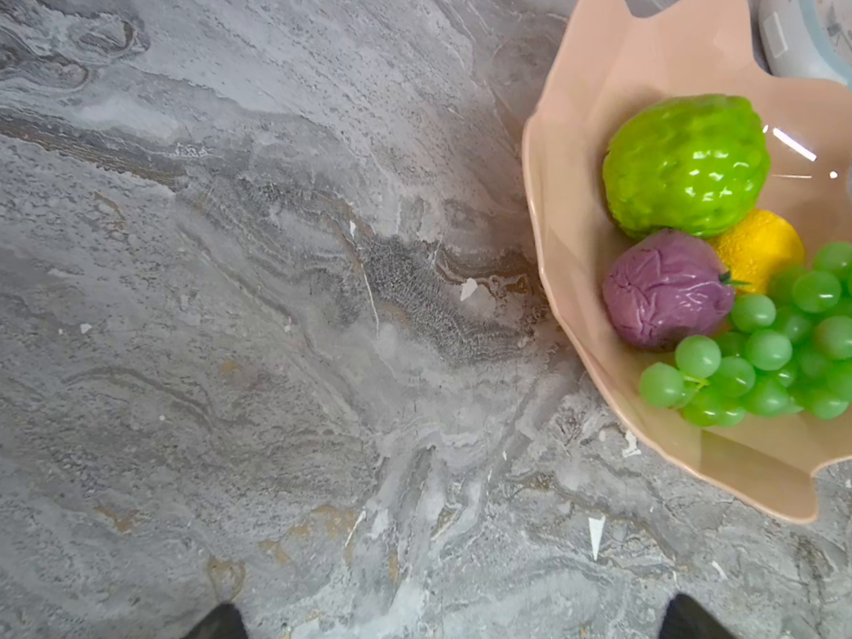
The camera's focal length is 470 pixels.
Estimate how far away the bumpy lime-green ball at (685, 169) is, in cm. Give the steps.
True size ≈ 6.3 cm
Edges: (678, 97), (693, 235)
Apparent size = √((693 - 678)² + (235 - 97)²) = 139 px
Distance = focal length · true size / apparent size = 470 · 6.3 / 139 = 21.3 cm
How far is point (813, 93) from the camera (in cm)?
27.2
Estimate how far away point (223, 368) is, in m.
0.191
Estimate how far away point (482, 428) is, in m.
0.227
